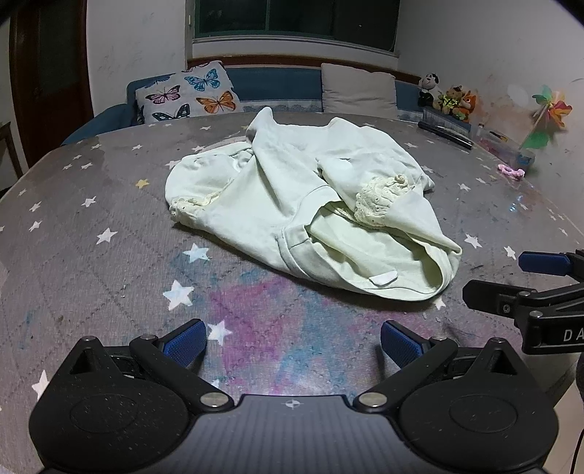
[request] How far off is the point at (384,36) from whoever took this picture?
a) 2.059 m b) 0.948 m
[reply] a
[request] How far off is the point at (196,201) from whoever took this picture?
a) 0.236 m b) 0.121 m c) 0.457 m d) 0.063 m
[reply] a
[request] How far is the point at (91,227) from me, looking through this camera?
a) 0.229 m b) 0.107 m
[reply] a
